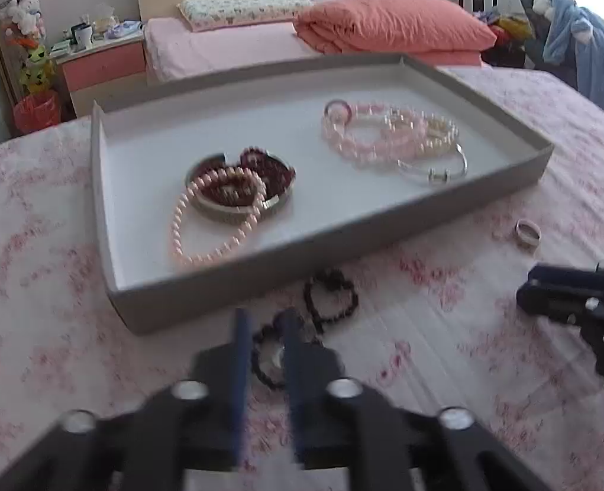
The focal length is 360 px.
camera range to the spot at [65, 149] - 26 centimeters.
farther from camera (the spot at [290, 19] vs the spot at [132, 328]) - The spot at [290, 19].
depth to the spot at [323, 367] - 9 centimeters.
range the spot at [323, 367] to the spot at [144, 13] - 212 centimeters.
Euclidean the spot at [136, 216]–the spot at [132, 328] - 8 centimeters.
